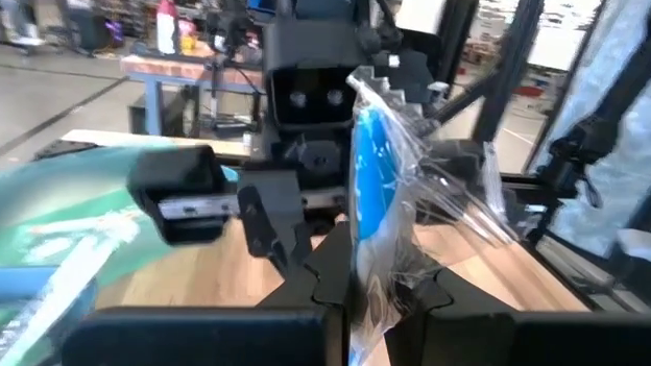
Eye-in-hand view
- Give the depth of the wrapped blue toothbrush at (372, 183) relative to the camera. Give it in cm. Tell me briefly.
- Close to 7.0 cm.
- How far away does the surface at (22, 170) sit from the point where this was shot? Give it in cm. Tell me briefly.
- Roughly 40.9 cm from the viewpoint.
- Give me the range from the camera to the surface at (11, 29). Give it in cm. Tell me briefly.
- 464.3 cm.
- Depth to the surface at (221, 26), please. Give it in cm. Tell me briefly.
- Maybe 140.9 cm.
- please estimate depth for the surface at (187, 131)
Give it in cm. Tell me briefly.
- Around 237.8 cm.
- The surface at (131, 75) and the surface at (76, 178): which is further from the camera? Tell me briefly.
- the surface at (131, 75)
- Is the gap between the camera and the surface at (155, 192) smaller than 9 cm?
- no
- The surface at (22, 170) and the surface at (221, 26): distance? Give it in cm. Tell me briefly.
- Around 118.7 cm.
